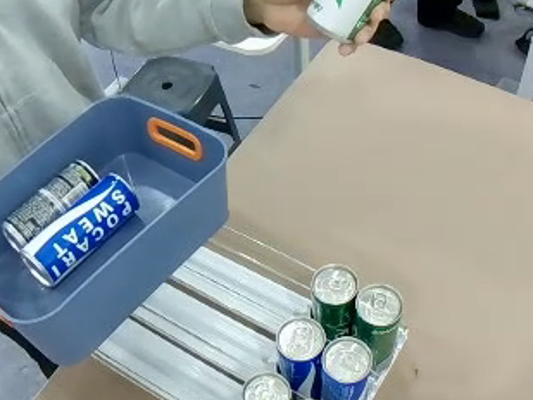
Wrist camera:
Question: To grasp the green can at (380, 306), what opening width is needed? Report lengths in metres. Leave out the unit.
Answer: 0.046

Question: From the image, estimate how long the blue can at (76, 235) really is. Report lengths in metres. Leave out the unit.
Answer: 0.139

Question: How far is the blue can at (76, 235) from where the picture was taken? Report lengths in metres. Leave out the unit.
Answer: 0.629

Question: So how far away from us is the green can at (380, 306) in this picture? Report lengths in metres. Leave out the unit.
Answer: 0.652

